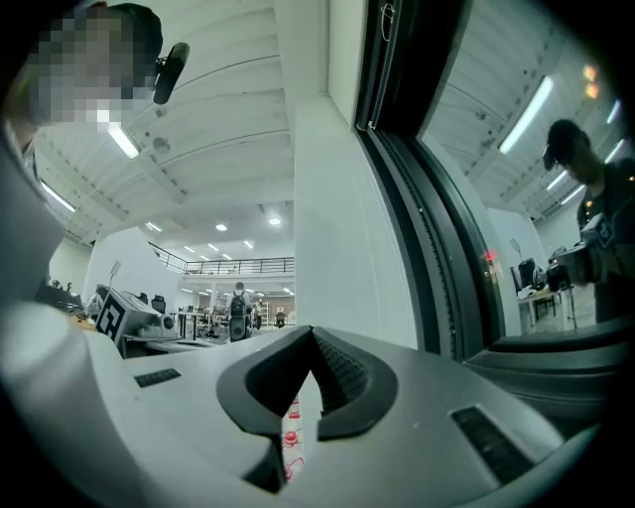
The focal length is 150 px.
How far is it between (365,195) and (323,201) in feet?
0.368

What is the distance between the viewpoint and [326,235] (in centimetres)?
33.2

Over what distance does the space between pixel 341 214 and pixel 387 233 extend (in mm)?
116

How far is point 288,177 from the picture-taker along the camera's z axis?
71.28 inches

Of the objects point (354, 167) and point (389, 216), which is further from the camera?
point (354, 167)

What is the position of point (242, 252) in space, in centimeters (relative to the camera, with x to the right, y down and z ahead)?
(-194.6, 2.0, 387.6)

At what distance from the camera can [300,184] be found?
1.299 ft

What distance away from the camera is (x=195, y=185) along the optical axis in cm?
166.6

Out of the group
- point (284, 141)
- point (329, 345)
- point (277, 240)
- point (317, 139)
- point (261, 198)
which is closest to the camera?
point (329, 345)

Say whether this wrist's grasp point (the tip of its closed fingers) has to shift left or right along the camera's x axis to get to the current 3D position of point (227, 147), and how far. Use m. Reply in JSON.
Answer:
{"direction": "left", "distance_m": 0.924}

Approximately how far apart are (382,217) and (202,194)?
2.374 m

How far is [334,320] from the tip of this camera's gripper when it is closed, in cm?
18.3

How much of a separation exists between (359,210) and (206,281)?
475.3 cm

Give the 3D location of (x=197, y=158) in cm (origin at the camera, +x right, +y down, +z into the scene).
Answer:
(-134.9, -109.4, 131.4)

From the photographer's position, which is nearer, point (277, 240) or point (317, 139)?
point (317, 139)

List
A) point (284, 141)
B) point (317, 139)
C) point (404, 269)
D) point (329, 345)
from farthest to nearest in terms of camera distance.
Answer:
point (284, 141) > point (317, 139) > point (404, 269) > point (329, 345)

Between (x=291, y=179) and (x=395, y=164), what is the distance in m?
1.740

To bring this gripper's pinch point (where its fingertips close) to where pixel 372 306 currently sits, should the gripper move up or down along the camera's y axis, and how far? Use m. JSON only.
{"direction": "down", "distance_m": 0.053}

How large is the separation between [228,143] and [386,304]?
1.909 metres

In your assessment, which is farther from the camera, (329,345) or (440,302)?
(440,302)

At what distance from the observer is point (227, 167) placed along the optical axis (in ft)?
5.015

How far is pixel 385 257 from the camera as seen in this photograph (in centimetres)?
30.4

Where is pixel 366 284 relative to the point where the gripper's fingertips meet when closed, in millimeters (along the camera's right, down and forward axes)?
(114, 12, 180)

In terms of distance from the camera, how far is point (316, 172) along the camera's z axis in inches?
16.23

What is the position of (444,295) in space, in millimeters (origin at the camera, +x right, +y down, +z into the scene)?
(233, 78, 212)

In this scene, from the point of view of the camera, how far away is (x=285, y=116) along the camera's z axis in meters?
1.101

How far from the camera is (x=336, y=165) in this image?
16.60 inches
